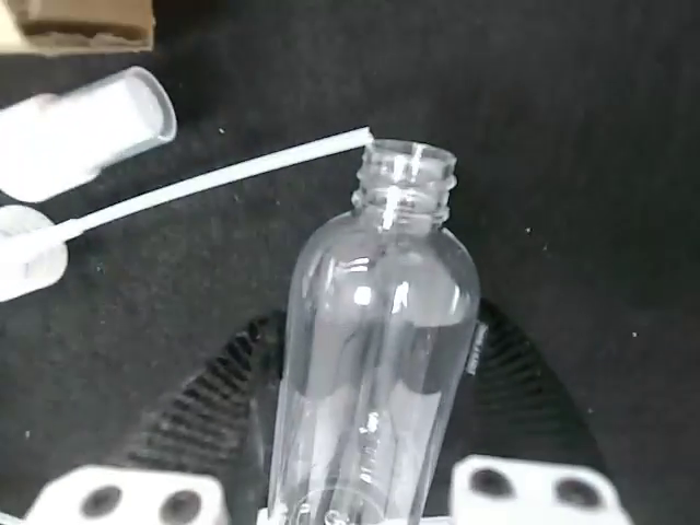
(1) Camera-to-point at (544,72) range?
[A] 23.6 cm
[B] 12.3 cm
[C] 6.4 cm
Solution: [B] 12.3 cm
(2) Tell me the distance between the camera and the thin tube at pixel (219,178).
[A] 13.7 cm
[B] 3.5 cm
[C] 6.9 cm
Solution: [A] 13.7 cm
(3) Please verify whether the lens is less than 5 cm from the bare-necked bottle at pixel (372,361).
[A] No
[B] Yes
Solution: [A] No
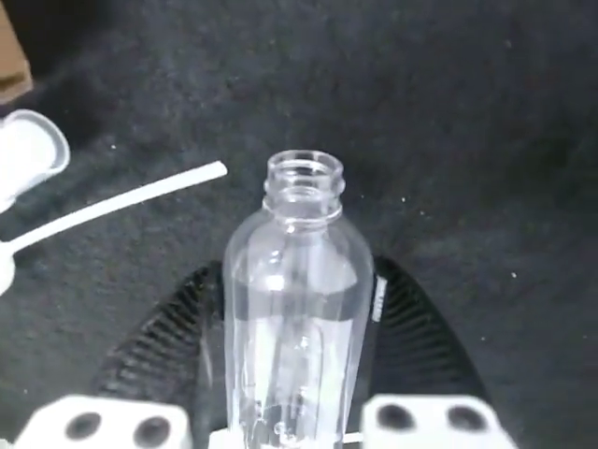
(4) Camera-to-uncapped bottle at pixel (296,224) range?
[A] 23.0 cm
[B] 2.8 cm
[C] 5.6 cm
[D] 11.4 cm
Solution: [D] 11.4 cm
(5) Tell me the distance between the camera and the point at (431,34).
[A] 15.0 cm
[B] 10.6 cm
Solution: [B] 10.6 cm
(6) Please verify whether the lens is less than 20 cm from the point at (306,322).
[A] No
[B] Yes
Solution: [B] Yes
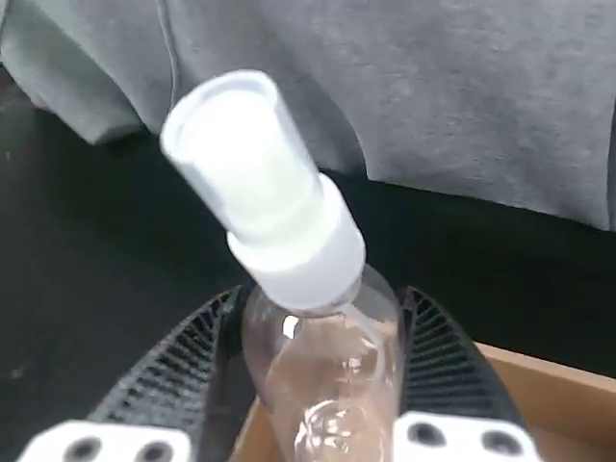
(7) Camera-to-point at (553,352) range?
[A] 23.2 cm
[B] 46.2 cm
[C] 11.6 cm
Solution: [A] 23.2 cm
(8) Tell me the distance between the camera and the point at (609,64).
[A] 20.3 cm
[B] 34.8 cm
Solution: [A] 20.3 cm
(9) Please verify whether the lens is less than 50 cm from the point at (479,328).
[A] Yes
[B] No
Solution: [A] Yes
